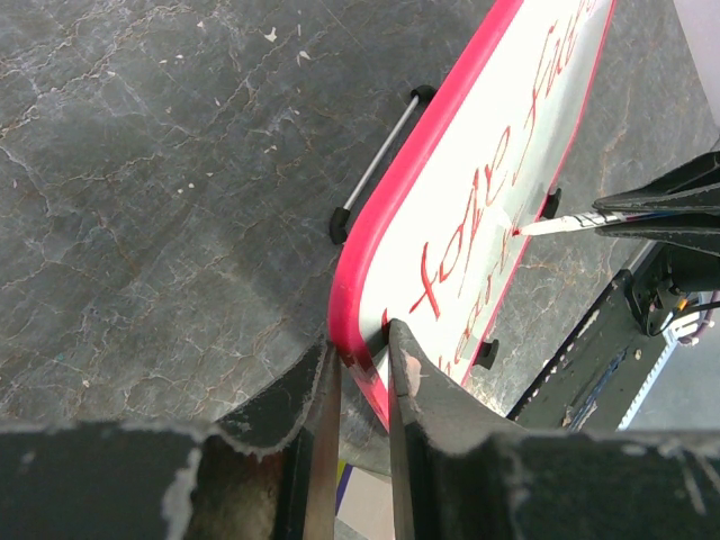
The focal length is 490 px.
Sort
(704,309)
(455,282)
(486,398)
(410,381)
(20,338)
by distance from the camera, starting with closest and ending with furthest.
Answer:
(410,381)
(455,282)
(20,338)
(486,398)
(704,309)

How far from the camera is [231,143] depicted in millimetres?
303

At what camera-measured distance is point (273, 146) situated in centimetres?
31.9

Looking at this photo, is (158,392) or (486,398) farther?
(486,398)

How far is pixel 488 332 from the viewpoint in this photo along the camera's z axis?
405 millimetres

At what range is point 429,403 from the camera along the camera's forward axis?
0.279ft

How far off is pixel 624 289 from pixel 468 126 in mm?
472

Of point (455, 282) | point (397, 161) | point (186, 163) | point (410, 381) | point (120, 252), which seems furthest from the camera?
point (186, 163)

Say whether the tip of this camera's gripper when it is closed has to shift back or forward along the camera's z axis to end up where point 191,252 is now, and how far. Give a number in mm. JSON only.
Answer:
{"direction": "forward", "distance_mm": 137}

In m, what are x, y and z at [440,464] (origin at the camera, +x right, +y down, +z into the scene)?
(0.007, 0.018, 0.044)

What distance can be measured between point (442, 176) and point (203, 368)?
0.677 feet

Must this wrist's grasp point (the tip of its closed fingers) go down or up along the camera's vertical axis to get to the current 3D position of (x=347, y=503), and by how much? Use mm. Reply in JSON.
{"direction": "down", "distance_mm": 125}

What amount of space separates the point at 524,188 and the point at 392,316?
17.8 centimetres

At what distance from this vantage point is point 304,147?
33.0 centimetres

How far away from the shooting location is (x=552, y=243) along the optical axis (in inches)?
18.40

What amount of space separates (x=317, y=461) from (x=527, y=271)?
1.339ft

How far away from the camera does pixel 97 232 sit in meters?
0.260

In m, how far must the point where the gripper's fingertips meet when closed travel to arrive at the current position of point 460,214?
0.057

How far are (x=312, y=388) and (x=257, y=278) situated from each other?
0.222 meters

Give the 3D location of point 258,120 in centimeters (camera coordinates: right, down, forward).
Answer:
(-6.5, -9.6, 31.3)

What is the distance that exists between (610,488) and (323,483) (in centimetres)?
5.5

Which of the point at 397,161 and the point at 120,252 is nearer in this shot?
the point at 397,161

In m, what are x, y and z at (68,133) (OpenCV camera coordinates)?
(-0.153, -0.072, 0.256)

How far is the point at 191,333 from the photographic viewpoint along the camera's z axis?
0.283 metres

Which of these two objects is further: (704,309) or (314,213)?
(704,309)

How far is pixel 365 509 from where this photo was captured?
285 mm

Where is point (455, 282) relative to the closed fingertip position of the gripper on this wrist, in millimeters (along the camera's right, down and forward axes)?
(39, -14, 54)
